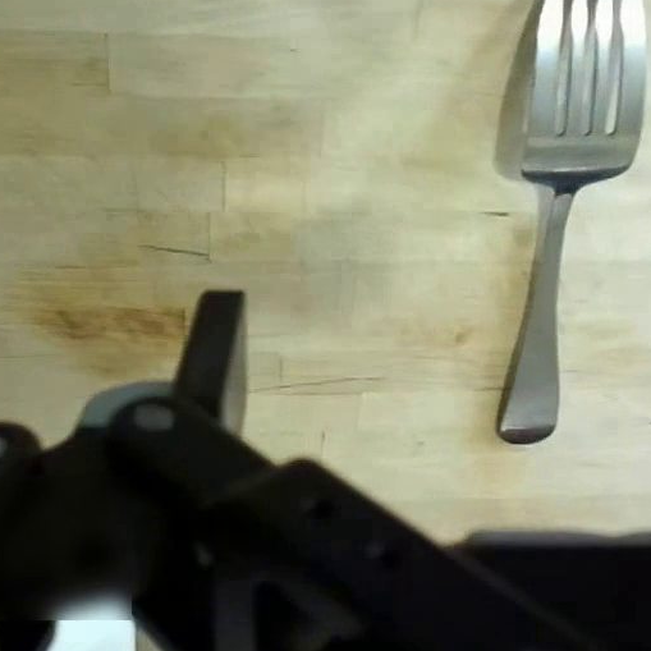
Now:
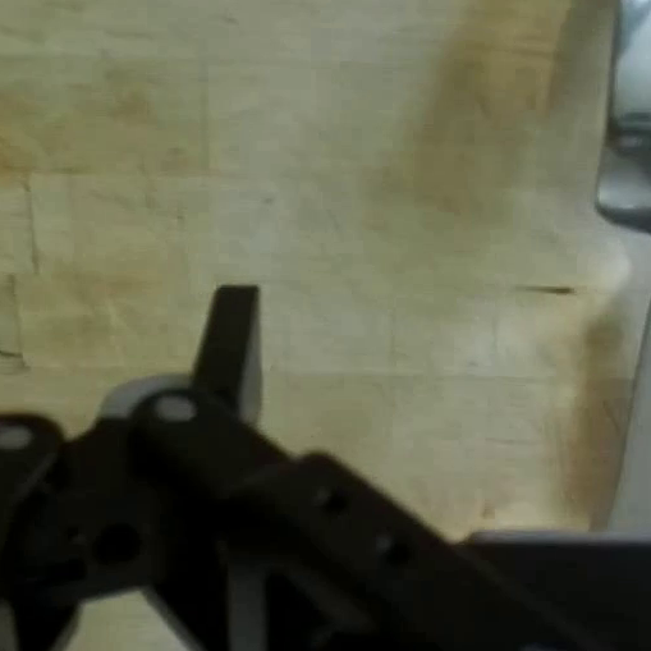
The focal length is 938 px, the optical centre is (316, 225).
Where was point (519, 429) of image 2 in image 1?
[478, 290]
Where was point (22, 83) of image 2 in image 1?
[228, 112]
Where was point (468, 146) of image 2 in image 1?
[456, 140]
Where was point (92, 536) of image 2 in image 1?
on the gripper
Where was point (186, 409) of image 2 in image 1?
on the gripper
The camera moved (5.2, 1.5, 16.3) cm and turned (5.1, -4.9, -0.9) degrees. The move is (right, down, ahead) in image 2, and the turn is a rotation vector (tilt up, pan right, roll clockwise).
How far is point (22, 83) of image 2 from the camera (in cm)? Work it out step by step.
In image 1: (228, 112)
Lens distortion: small
With the camera's turn undone = (228, 112) rotated by (-5.1, 4.9, 0.9) degrees = (310, 196)
Shift in x = 310 − 22 = 288 px
Pixels from centre = 310 − 316 = -6 px
Depth = (focal length × move right − pixels from centre × move ahead) ÷ shift = (938 × 5.2 − (-6) × 16.3) ÷ 288 = (4877.6 − (-97.8)) ÷ 288 = 4975.4 ÷ 288 = 17.3 cm
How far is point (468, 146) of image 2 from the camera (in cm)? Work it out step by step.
In image 1: (456, 140)
Lens distortion: small
With the camera's turn undone = (456, 140) rotated by (-5.1, 4.9, 0.9) degrees = (539, 226)
Shift in y = 226 − 146 = 80 px
Pixels from centre = 226 − 225 = 1 px
Depth = (focal length × move down − pixels from centre × move ahead) ÷ shift = (938 × 1.5 − 1 × 16.3) ÷ 80 = (1407 − 16.3) ÷ 80 = 1390.7 ÷ 80 = 17.4 cm
